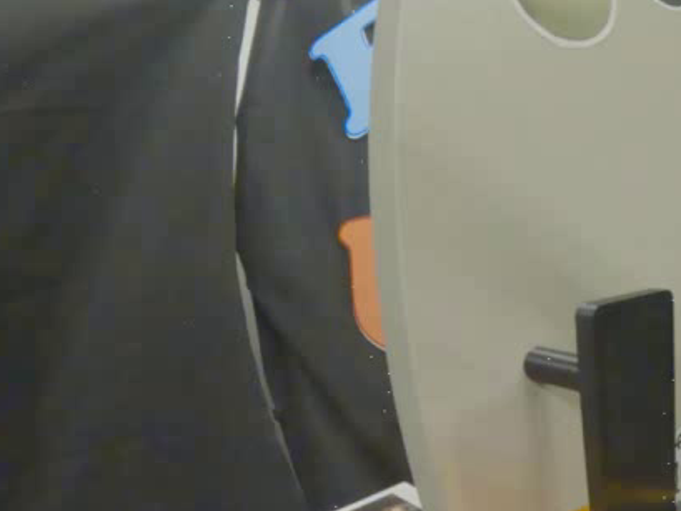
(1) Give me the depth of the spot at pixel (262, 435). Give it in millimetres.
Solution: 1262
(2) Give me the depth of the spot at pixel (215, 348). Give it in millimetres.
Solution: 1241
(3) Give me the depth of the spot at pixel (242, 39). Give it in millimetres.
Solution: 1344
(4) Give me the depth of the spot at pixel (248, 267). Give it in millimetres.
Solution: 1327
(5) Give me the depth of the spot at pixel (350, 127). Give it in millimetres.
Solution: 1206
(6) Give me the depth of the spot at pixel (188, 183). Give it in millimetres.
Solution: 1253
